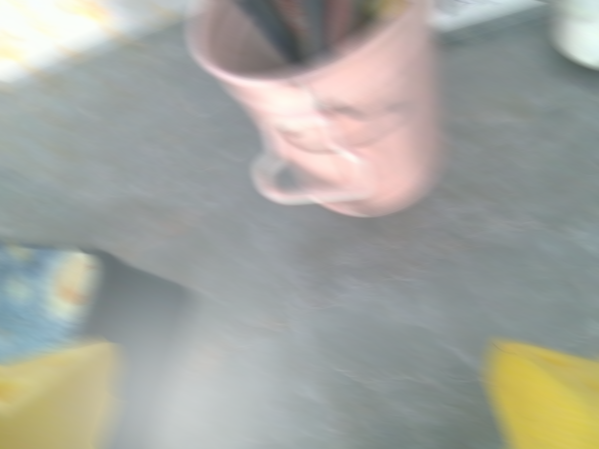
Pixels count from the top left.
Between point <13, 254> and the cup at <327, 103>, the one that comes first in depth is the cup at <327, 103>.
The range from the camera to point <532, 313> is 16.6 cm.
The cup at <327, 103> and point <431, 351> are 12.6 cm apart.
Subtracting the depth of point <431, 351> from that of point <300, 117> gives -4.1 cm.
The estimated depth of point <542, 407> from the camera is 7.4 cm.
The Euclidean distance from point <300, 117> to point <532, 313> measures 13.7 cm.
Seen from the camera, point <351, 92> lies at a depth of 12.7 cm.
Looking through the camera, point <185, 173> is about 28.4 cm away.
